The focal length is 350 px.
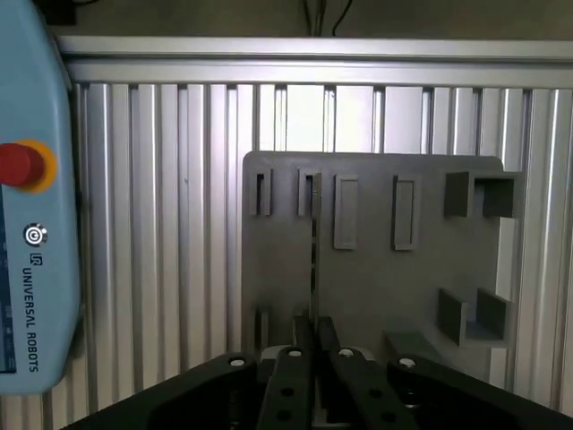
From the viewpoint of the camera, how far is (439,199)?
28.0 centimetres

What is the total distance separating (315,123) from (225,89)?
78 mm

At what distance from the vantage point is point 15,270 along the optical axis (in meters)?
0.26

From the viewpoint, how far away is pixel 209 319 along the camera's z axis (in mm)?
297

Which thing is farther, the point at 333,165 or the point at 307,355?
the point at 333,165

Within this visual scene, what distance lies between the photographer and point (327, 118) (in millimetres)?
287

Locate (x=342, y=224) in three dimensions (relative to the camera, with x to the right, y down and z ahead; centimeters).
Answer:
(4.4, 0.4, 27.3)

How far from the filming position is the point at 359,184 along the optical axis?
279 millimetres

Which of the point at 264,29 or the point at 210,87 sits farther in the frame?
the point at 264,29

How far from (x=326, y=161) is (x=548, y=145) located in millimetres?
184

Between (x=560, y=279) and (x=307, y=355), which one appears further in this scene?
(x=560, y=279)

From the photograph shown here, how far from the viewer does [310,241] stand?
0.927ft

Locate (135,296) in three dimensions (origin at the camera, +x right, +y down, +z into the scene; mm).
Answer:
(-127, 65, 296)

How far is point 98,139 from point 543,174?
367 millimetres

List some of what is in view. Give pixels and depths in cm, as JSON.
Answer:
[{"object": "fixture plate", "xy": [377, 287], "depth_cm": 28.5}, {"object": "pale blue pendant", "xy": [35, 270], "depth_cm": 25.6}]

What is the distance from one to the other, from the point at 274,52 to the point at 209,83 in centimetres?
5.8

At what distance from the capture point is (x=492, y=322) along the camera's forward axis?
0.26 meters

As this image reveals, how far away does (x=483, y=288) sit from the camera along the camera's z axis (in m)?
0.28
